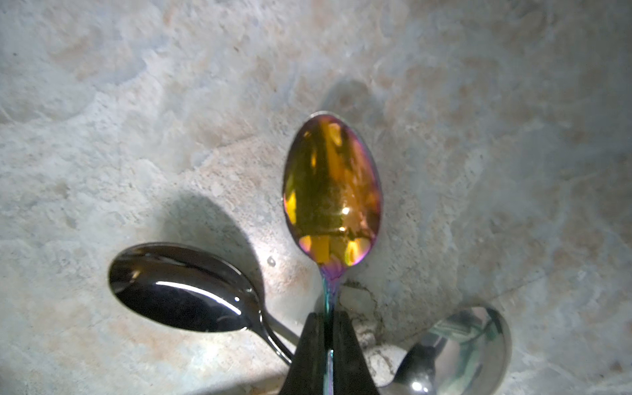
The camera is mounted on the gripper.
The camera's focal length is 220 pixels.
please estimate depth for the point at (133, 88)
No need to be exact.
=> 8 centimetres
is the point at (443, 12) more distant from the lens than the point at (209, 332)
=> nope
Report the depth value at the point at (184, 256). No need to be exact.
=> 9 centimetres
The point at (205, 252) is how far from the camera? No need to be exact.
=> 9 centimetres
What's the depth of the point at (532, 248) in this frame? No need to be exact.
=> 8 centimetres
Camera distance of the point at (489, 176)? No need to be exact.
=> 8 centimetres
